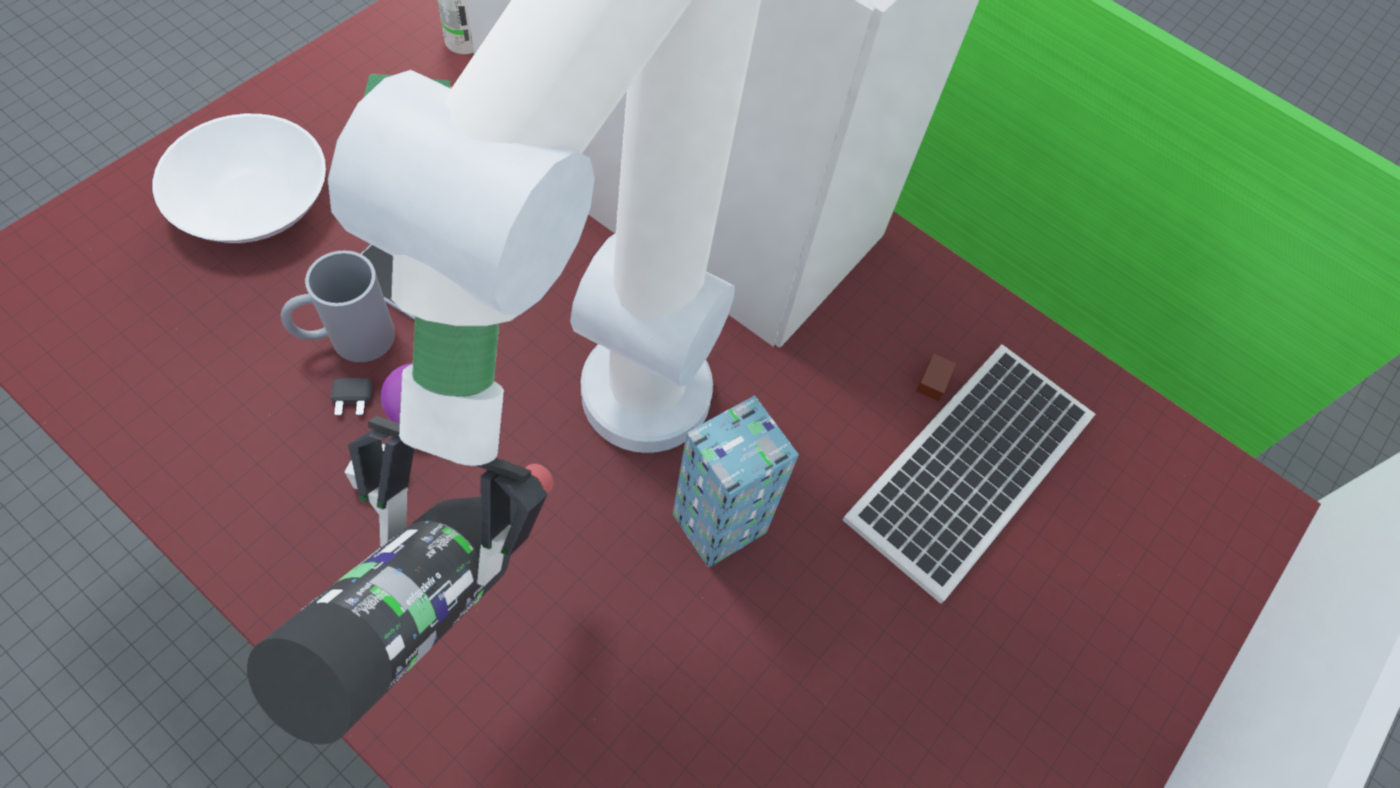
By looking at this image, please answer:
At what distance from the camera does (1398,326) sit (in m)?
1.280

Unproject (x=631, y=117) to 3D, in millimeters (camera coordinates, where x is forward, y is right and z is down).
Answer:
(713, -50, -201)

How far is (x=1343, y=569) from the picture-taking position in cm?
92.2

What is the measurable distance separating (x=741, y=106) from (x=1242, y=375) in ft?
3.378

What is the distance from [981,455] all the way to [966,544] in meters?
0.108

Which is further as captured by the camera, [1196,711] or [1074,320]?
[1074,320]

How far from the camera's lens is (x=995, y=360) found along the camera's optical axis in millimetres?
1135

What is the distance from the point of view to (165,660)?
5.277 ft

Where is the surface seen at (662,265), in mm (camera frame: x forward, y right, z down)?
(817, -31, -107)

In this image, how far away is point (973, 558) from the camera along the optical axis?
3.331 ft

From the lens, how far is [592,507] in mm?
1020

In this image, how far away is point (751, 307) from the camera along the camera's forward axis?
3.630ft

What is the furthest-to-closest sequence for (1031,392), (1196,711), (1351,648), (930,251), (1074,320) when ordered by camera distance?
1. (1074,320)
2. (930,251)
3. (1031,392)
4. (1196,711)
5. (1351,648)

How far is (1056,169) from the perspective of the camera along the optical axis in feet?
4.844

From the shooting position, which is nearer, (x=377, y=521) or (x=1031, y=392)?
(x=377, y=521)

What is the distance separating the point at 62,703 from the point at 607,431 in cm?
115.3

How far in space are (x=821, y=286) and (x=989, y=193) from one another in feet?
2.032
